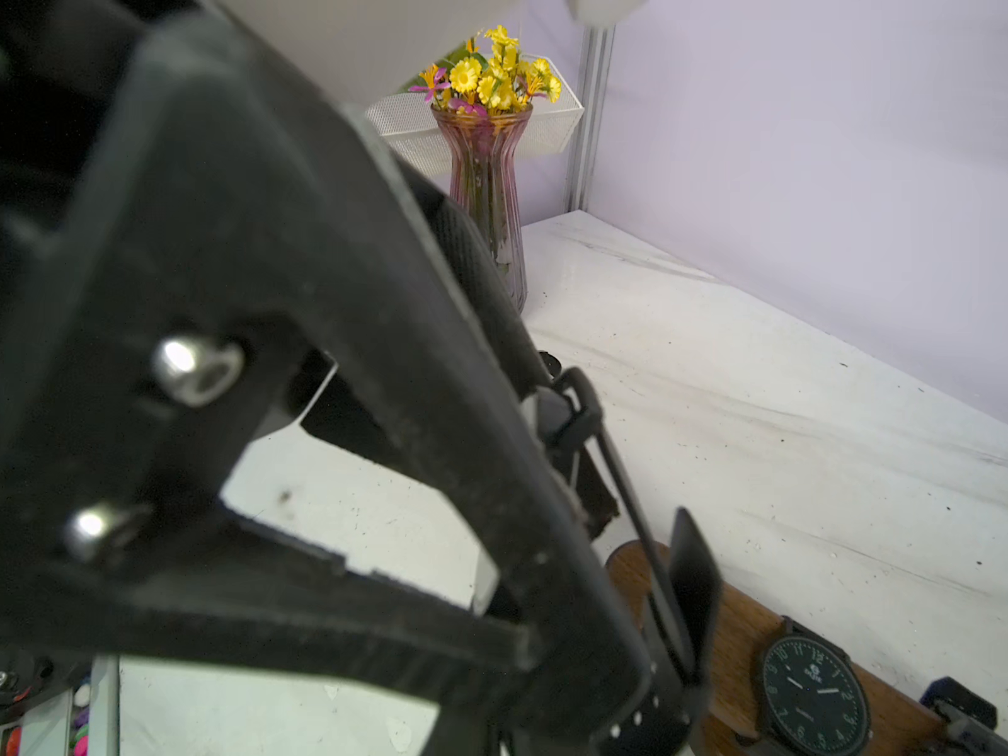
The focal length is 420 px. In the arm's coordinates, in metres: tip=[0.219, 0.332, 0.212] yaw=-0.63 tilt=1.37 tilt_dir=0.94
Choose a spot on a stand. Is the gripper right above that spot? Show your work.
Stand: at (747, 628)
Spot straight below the gripper: below the picture
Error right in the picture: about 0.117 m
Error up in the picture: about 0.043 m
Picture right, in the arm's axes = (cos(yaw), sin(yaw)) = (cos(-0.63), sin(-0.63)) = (0.808, -0.589)
Picture up, in the arm's axes = (-sin(yaw), cos(yaw)) = (0.589, 0.808)
Move = error right * picture right + error up * picture up = 0.117 * (0.808, -0.589) + 0.043 * (0.589, 0.808) = (0.120, -0.034) m
New position = tip + move = (0.219, 0.332) + (0.120, -0.034) = (0.339, 0.298) m
Length of the move = sqrt(0.120^2 + (-0.034)^2) = 0.125 m
Lined up (within 0.02 m)? 0.125 >= 0.02, so no
